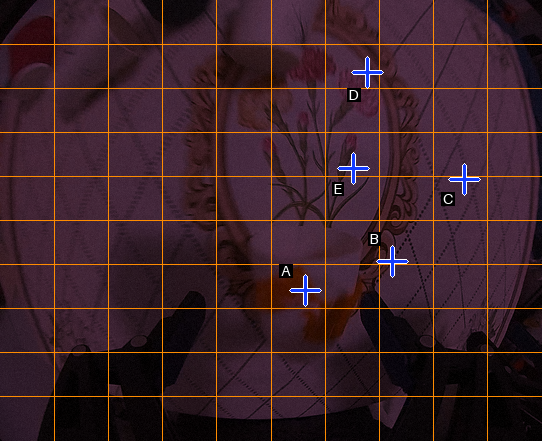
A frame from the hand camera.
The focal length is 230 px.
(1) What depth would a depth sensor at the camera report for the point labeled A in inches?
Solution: 4.8
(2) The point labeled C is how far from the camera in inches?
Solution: 7.6
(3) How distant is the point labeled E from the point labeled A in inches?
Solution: 4.6
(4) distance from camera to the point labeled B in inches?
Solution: 7.9
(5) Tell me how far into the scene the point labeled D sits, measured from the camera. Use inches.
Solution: 6.8
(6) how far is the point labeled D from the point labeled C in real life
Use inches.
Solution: 6.3
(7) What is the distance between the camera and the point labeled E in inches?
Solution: 7.3
